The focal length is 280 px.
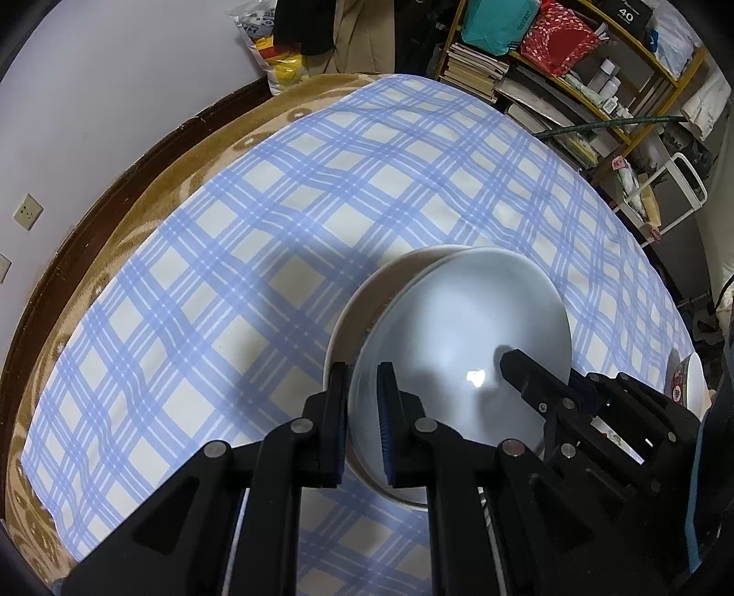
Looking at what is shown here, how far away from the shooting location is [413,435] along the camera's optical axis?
7.4cm

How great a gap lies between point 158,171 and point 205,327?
0.909 metres

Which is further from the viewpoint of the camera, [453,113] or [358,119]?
[453,113]

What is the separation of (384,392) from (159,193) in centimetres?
39.9

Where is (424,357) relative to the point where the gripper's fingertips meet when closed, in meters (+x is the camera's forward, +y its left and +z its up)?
(0.012, -0.032, 0.004)

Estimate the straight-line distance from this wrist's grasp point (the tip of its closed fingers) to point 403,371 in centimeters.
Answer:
2.2

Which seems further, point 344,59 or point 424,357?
point 344,59

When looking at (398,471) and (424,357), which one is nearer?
(398,471)

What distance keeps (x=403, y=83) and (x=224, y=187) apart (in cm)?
29.4

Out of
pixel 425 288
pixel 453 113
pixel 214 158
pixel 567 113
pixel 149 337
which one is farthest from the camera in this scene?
pixel 567 113

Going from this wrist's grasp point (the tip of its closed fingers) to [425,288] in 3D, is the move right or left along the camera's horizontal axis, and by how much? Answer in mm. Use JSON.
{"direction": "right", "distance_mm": 29}

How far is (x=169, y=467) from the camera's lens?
12.9cm

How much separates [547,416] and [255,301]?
180mm

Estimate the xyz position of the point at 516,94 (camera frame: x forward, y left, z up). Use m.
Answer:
(0.628, -0.490, 0.654)

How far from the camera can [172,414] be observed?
0.470ft

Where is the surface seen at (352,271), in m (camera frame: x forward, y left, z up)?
(0.191, 0.008, 0.019)

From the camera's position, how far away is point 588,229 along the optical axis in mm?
254

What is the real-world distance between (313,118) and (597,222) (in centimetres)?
37.0

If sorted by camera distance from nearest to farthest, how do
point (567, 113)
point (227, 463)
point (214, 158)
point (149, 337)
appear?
point (227, 463) → point (149, 337) → point (214, 158) → point (567, 113)

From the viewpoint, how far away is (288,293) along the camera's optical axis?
183 mm

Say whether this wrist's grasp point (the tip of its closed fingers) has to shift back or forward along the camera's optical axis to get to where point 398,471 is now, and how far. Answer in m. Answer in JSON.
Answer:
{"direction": "back", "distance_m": 0.067}

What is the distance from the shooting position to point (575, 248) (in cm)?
23.7

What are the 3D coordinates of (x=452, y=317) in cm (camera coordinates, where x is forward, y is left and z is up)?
(13.9, -4.5, -1.0)

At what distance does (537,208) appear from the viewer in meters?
0.245

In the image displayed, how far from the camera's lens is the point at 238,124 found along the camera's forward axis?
1.053 ft

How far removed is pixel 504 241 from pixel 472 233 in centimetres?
3.3

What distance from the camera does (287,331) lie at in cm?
17.5
